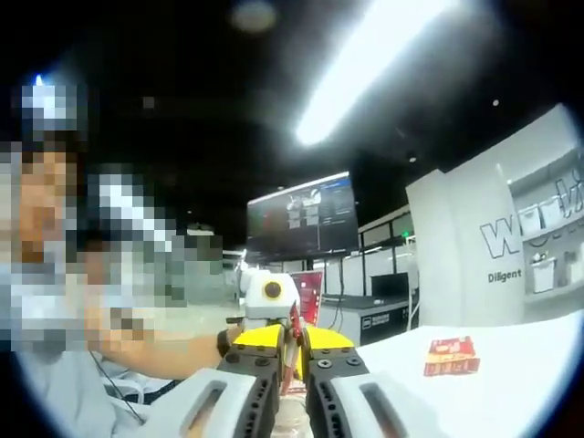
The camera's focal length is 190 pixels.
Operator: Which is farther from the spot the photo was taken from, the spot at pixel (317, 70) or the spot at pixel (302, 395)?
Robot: spot at pixel (317, 70)
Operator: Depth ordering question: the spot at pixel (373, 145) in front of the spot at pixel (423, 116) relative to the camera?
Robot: No
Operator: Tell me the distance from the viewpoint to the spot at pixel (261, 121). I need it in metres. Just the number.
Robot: 1.9
